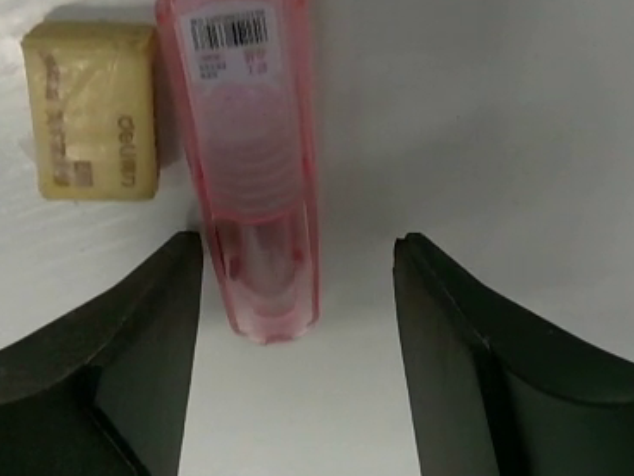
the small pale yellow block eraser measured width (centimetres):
2.2
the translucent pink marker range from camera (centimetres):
11.8
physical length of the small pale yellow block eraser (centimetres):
3.3
